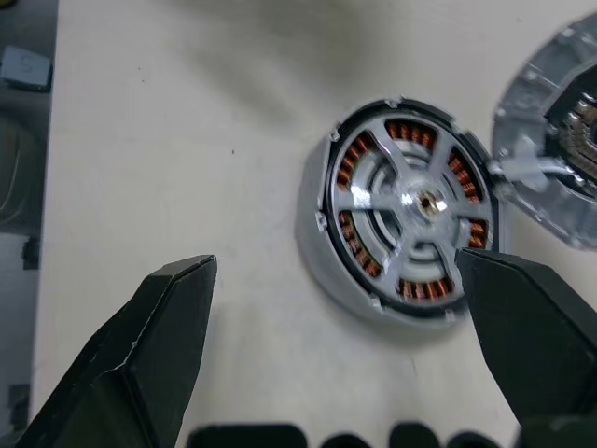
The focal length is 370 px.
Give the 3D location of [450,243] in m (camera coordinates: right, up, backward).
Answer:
(0.063, -0.007, -0.148)

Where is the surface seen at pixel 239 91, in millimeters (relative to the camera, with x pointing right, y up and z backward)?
(-22, 55, -151)

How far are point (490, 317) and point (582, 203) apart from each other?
3.65 inches

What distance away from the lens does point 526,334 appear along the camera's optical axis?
7.3 centimetres

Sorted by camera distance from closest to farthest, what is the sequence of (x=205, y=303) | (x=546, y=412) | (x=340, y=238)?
1. (x=546, y=412)
2. (x=205, y=303)
3. (x=340, y=238)

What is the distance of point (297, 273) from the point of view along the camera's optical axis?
0.144m

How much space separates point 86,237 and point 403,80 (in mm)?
159

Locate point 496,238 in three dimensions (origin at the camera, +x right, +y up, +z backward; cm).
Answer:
(8.6, -0.6, -15.5)

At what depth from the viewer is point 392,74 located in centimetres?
18.3

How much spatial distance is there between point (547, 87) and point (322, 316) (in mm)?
122

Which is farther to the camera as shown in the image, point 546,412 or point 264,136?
point 264,136

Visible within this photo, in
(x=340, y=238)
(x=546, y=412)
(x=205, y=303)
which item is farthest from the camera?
(x=340, y=238)

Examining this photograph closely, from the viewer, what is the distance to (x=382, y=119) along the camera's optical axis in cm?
14.7

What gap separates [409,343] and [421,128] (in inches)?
3.64

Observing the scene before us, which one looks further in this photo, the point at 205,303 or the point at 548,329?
the point at 205,303

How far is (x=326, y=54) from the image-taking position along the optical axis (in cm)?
17.1

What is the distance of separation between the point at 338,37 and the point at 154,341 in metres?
0.164

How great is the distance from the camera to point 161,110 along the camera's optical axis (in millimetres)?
138

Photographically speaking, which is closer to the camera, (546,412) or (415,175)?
(546,412)

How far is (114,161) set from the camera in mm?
128

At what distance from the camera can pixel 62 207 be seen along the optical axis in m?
0.120

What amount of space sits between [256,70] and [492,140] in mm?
106

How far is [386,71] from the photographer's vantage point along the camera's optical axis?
0.182 m
